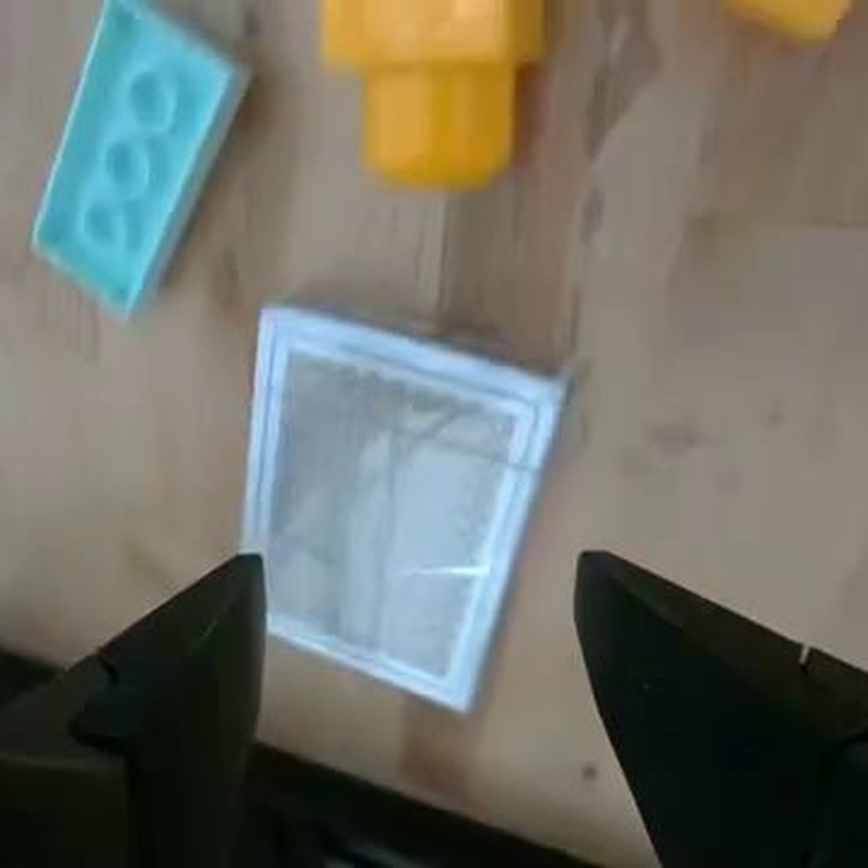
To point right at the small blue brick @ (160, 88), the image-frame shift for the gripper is up.
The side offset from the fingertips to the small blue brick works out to 53 millimeters left.
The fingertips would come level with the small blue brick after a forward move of 104 millimeters.
